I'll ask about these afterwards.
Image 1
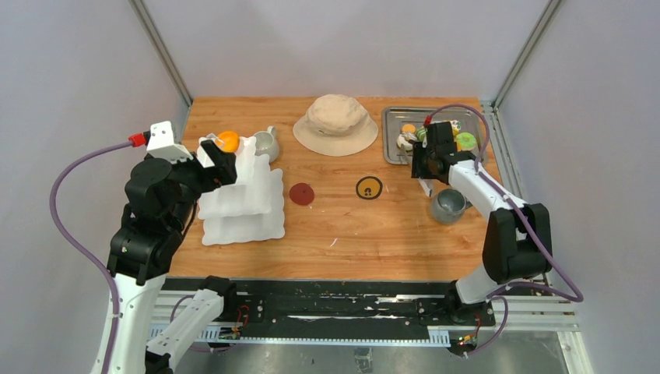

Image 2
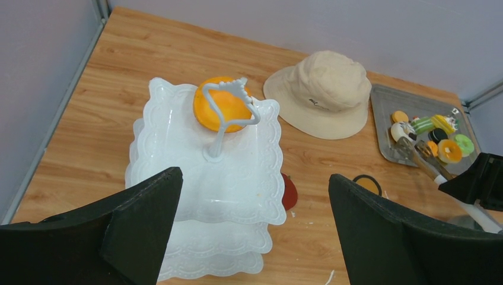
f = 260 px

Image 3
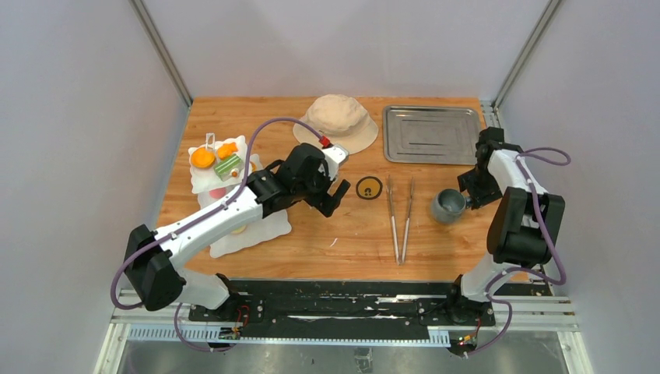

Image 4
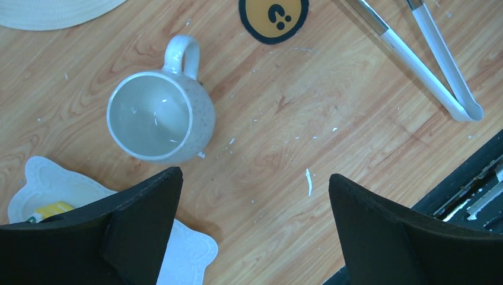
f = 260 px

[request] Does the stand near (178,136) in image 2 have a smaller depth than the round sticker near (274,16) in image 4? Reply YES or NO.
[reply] YES.
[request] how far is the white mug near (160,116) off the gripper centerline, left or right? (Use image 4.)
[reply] Left by 116 mm.
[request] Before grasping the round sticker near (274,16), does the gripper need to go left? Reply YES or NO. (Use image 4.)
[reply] NO.
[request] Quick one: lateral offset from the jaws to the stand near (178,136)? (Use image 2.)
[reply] Left by 79 mm.
